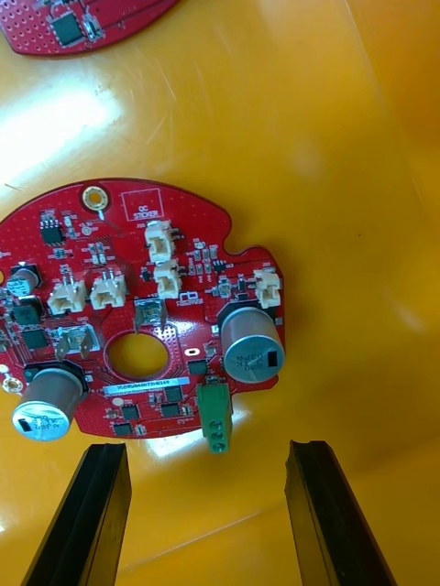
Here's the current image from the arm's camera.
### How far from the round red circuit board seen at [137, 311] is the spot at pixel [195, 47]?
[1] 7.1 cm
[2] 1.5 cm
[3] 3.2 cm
[1] 7.1 cm

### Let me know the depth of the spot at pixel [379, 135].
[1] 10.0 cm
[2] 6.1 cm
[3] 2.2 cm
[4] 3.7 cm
[1] 10.0 cm

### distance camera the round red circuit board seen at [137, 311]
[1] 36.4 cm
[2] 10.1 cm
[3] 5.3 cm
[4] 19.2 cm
[2] 10.1 cm

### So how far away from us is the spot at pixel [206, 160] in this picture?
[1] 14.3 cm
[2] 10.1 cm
[2] 10.1 cm

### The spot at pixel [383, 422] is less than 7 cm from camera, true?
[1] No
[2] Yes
[1] No

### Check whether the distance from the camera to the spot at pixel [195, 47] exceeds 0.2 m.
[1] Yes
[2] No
[2] No

